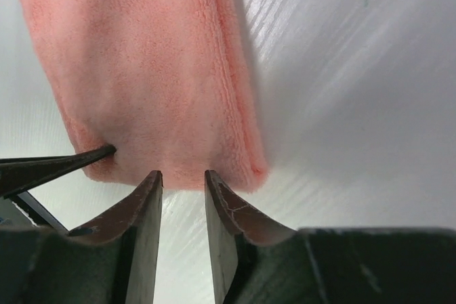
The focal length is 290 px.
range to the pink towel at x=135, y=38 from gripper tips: 77 millimeters.
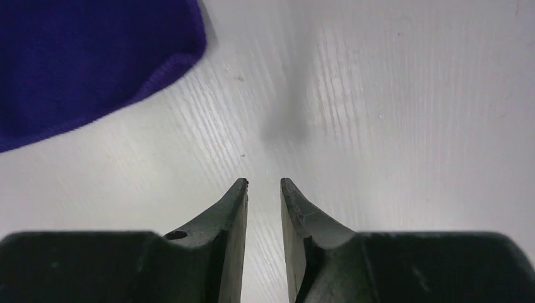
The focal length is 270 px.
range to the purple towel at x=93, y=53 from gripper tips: 121 millimeters.
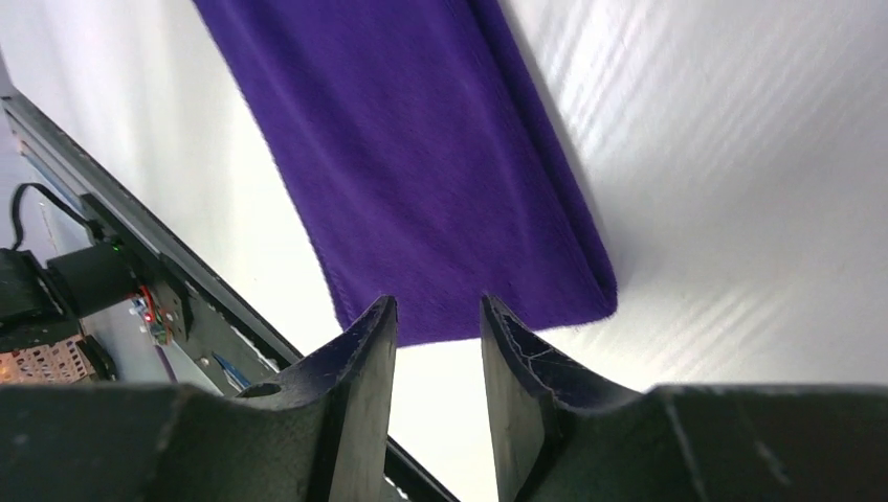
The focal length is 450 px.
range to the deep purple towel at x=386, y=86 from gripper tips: 90 millimeters.
